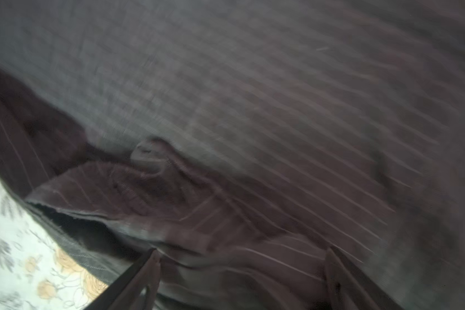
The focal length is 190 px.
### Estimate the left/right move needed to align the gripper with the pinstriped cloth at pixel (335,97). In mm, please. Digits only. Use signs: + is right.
77

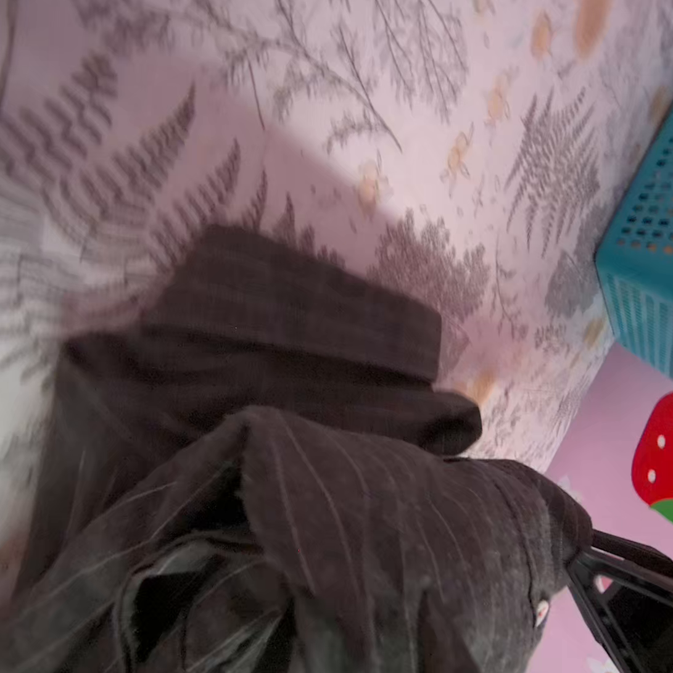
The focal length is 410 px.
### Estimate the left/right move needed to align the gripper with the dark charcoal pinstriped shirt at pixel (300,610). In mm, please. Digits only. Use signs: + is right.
-13

